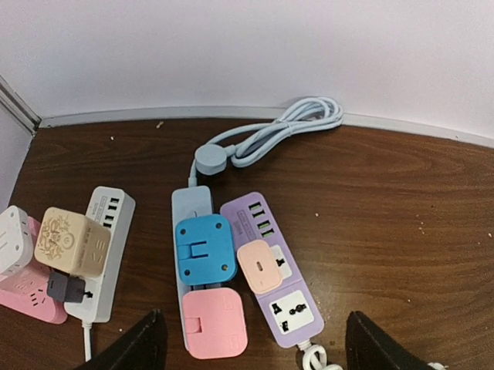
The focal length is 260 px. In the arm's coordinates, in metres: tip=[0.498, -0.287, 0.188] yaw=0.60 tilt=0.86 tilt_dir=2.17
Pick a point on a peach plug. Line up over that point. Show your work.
Peach plug: at (262, 266)
Where the gripper would land: (255, 314)
Offset right in the picture ≈ 0.004 m
Offset up in the picture ≈ 0.042 m
Picture right, in the arm's axes = (cos(yaw), sin(yaw)) = (cos(0.60), sin(0.60)) = (0.825, 0.565)
Picture up, in the arm's axes = (-sin(yaw), cos(yaw)) = (-0.565, 0.825)
Move = offset right · picture right + offset up · picture up = 0.004 · (0.825, 0.565) + 0.042 · (-0.565, 0.825) = (-0.020, 0.037) m
Goal = tip + move = (0.498, -0.287) + (-0.020, 0.037) = (0.478, -0.250) m
Distance to move = √((-0.020)² + 0.037²) = 0.042 m
Lined up already (within 0.02 m)? 0.042 ≥ 0.02, so no
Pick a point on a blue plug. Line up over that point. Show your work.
Blue plug: at (204, 250)
Where the gripper would land: (255, 314)
Offset right in the picture ≈ -0.048 m
Offset up in the picture ≈ 0.059 m
Picture right, in the arm's axes = (cos(yaw), sin(yaw)) = (cos(0.60), sin(0.60)) = (0.825, 0.565)
Picture up, in the arm's axes = (-sin(yaw), cos(yaw)) = (-0.565, 0.825)
Move = offset right · picture right + offset up · picture up = -0.048 · (0.825, 0.565) + 0.059 · (-0.565, 0.825) = (-0.073, 0.022) m
Goal = tip + move = (0.498, -0.287) + (-0.073, 0.022) = (0.425, -0.265) m
Distance to move = √((-0.073)² + 0.022²) = 0.076 m
Lined up already (within 0.02 m)? 0.076 ≥ 0.02, so no
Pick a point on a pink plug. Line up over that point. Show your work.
Pink plug: at (214, 322)
Where the gripper would land: (255, 314)
Offset right in the picture ≈ -0.036 m
Offset up in the picture ≈ -0.007 m
Picture right, in the arm's axes = (cos(yaw), sin(yaw)) = (cos(0.60), sin(0.60)) = (0.825, 0.565)
Picture up, in the arm's axes = (-sin(yaw), cos(yaw)) = (-0.565, 0.825)
Move = offset right · picture right + offset up · picture up = -0.036 · (0.825, 0.565) + (-0.007) · (-0.565, 0.825) = (-0.026, -0.026) m
Goal = tip + move = (0.498, -0.287) + (-0.026, -0.026) = (0.472, -0.313) m
Distance to move = √((-0.026)² + (-0.026)²) = 0.037 m
Lined up already (within 0.02 m)? 0.037 ≥ 0.02, so no
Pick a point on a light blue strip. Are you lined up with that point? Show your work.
Light blue strip: at (191, 206)
Where the gripper would land: (255, 314)
Offset right in the picture ≈ -0.070 m
Offset up in the picture ≈ 0.110 m
Picture right, in the arm's axes = (cos(yaw), sin(yaw)) = (cos(0.60), sin(0.60)) = (0.825, 0.565)
Picture up, in the arm's axes = (-sin(yaw), cos(yaw)) = (-0.565, 0.825)
Move = offset right · picture right + offset up · picture up = -0.070 · (0.825, 0.565) + 0.110 · (-0.565, 0.825) = (-0.120, 0.051) m
Goal = tip + move = (0.498, -0.287) + (-0.120, 0.051) = (0.378, -0.236) m
Distance to move = √((-0.120)² + 0.051²) = 0.130 m
Lined up (within 0.02 m)? 0.130 ≥ 0.02, so no
